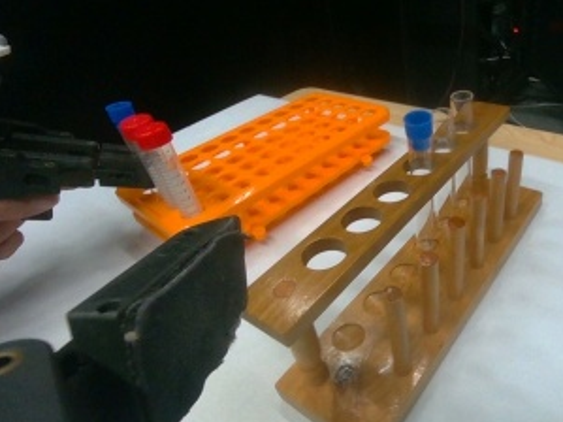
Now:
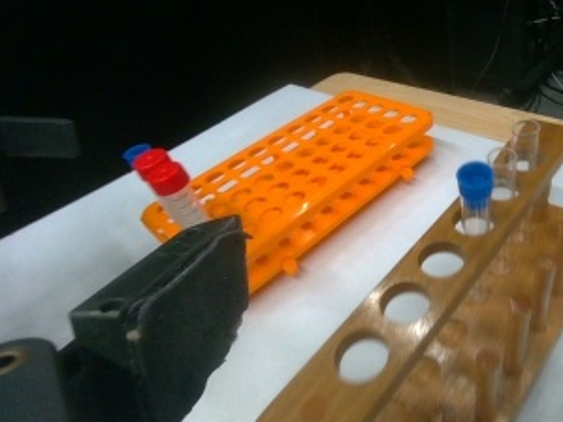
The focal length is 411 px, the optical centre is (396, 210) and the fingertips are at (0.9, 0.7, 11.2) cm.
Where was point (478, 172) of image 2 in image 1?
[421, 116]
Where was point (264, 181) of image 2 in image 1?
[235, 162]
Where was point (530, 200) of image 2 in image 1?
[465, 152]
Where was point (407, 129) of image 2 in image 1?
[366, 121]
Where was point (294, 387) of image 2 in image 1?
[268, 275]
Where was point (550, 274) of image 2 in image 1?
[482, 206]
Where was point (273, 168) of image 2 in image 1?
[244, 152]
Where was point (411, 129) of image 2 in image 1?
[369, 121]
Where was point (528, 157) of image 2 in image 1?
[465, 127]
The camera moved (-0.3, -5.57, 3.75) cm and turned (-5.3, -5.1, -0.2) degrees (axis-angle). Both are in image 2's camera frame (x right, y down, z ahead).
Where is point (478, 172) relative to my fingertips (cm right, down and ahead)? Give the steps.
In image 1: (421, 116)
Lens distortion: small
With the camera's turn undone = (421, 116) rotated by (5.3, 5.1, 0.2) degrees = (460, 74)
Shift in y = 74 - 172 = -98 px
Pixels from centre = 74 - 210 = -136 px
Depth = (focal length × move down - pixels from centre × move ahead) / shift = (411 × (-5.57) - (-136) × 3.75) / (-98) = (-2289.27 - (-510)) / (-98) = -1779.27 / (-98) = 18.2 cm
Right of the camera = (x - centre x) × depth / focal length = (478 - 396) × 18.2 / 411 = 3.6 cm
Down from the camera = (y - centre y) × depth / focal length = (172 - 210) × 18.2 / 411 = -1.7 cm
From the fingertips = (right, down, depth) - fingertips = (3.6, -1.7, 18.2) - (0.9, 0.7, 11.2) = (2.7, -2.4, 7.0) cm
Would the fingertips close on that exact spot? no
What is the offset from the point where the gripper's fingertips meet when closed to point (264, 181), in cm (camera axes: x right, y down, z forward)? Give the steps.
In image 1: (235, 162)
Lens distortion: small
With the camera's turn undone = (235, 162) rotated by (5.3, 5.1, 0.2) degrees = (274, 124)
Shift in y = 124 - 181 = -57 px
Pixels from centre = 124 - 210 = -86 px
Depth = (focal length × move down - pixels from centre × move ahead) / shift = (411 × (-5.57) - (-86) × 3.75) / (-57) = (-2289.27 - (-322.5)) / (-57) = -1966.77 / (-57) = 34.5 cm
Right of the camera = (x - centre x) × depth / focal length = (264 - 396) × 34.5 / 411 = -11.1 cm
Down from the camera = (y - centre y) × depth / focal length = (181 - 210) × 34.5 / 411 = -2.4 cm
From the fingertips = (right, down, depth) - fingertips = (-11.1, -2.4, 34.5) - (0.9, 0.7, 11.2) = (-12.0, -3.1, 23.3) cm
Would the fingertips close on that exact spot? no
